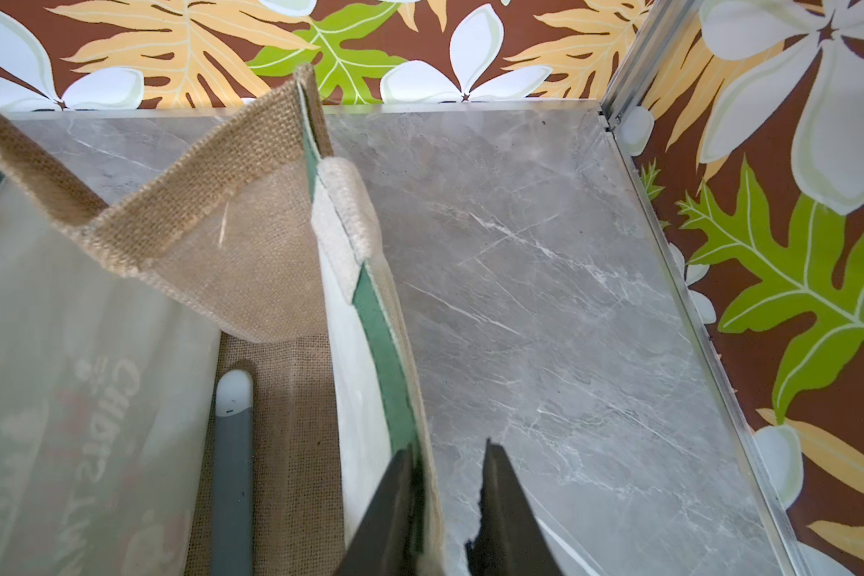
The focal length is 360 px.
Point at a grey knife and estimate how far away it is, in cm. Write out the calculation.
Position in the image: (234, 473)
Edge pixels: (213, 477), (252, 477)
Apparent span = 252 - 213 = 39 px
True span ≈ 2.8 cm
Distance from the camera = focal length * true span / apparent span = 360 * 2.8 / 39 = 25.8 cm
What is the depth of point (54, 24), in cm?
36.3
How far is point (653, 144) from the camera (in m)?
0.48
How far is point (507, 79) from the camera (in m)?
0.48
